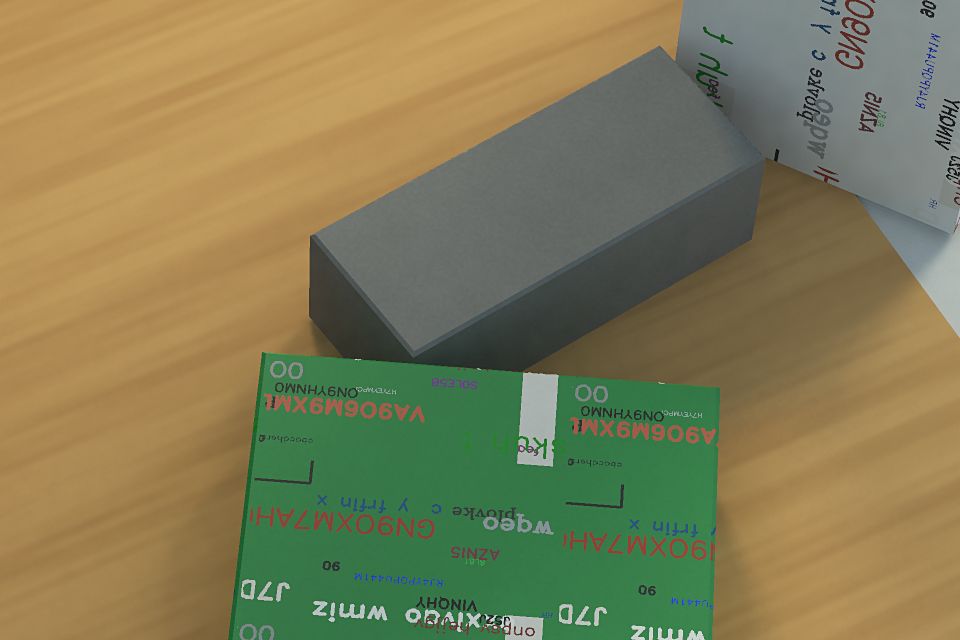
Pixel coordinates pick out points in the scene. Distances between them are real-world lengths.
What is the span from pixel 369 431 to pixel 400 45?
11.4 cm

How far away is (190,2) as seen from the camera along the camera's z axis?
757 millimetres

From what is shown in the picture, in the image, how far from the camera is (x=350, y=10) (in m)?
0.758

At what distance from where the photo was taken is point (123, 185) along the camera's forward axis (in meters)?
0.730

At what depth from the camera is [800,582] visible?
68.5 cm

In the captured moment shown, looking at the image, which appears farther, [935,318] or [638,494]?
[935,318]

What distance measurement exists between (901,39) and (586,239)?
6.9 centimetres

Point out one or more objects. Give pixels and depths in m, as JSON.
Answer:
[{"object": "block", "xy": [541, 227], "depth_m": 0.695}]

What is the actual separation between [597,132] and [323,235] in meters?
0.057

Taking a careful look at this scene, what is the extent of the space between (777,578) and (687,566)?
0.036 metres

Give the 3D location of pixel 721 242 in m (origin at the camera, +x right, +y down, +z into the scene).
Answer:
(0.046, -0.015, 0.721)

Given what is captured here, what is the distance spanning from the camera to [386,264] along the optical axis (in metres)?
0.688

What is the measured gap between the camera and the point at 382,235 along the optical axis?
27.24 inches

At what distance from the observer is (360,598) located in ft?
2.124

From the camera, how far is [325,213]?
728 mm

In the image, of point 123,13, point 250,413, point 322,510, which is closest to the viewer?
point 322,510

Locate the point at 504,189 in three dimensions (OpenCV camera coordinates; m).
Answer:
(0.005, -0.024, 0.699)

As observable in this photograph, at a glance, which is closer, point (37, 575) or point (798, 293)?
point (37, 575)
